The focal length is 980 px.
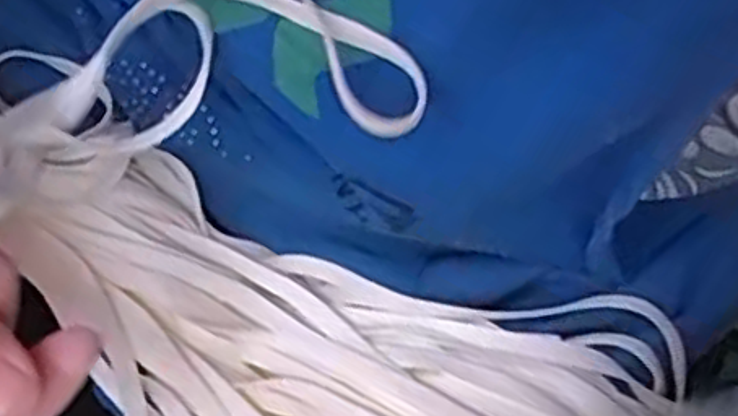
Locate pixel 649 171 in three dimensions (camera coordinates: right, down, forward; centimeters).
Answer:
(7.9, -1.0, 29.3)

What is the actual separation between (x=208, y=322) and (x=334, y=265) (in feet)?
0.17

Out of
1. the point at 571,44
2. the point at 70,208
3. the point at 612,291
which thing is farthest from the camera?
the point at 612,291

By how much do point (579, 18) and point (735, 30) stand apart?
3.7cm

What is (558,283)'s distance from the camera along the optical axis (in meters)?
0.36

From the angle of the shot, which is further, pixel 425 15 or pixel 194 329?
pixel 194 329

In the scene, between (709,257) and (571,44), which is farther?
(709,257)

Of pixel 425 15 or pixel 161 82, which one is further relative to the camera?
pixel 161 82

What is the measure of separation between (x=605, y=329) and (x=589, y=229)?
46 millimetres

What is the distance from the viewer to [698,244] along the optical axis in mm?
363

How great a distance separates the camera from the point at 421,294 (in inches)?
14.37

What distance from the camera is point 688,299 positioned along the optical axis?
1.178 ft

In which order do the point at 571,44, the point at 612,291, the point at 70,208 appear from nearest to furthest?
the point at 571,44, the point at 70,208, the point at 612,291

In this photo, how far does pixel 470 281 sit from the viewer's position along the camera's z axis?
366 mm

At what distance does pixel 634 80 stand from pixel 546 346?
0.11 metres

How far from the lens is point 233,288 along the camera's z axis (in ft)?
1.17

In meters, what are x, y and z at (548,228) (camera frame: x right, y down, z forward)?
(0.057, 0.007, 0.327)

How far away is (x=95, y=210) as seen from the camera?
327 millimetres

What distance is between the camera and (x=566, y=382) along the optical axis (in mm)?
346

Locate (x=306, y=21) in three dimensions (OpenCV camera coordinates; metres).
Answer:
(-0.019, -0.055, 0.288)

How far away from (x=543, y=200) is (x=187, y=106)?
11.5 cm

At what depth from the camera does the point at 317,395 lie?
346mm

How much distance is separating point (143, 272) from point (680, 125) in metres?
0.18
